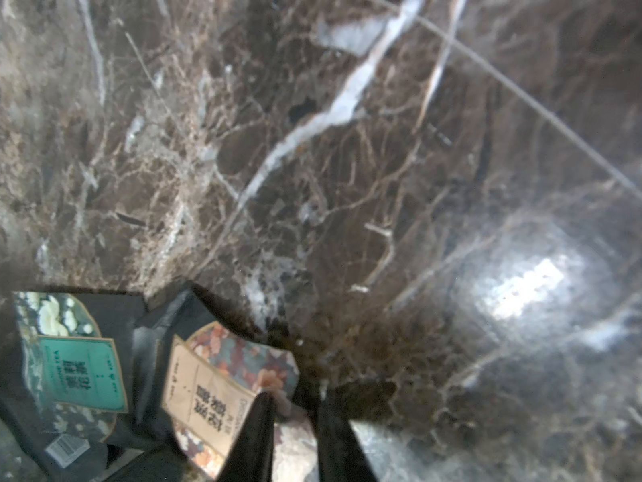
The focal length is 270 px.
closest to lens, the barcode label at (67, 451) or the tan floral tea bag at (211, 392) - the tan floral tea bag
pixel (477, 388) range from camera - 8.2cm
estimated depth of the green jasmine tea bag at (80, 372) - 11.8cm
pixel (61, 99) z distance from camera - 10.3cm
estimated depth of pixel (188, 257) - 10.0cm
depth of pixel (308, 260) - 8.8cm
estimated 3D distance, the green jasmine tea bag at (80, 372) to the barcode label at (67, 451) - 7.2cm
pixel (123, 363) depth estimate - 11.0cm
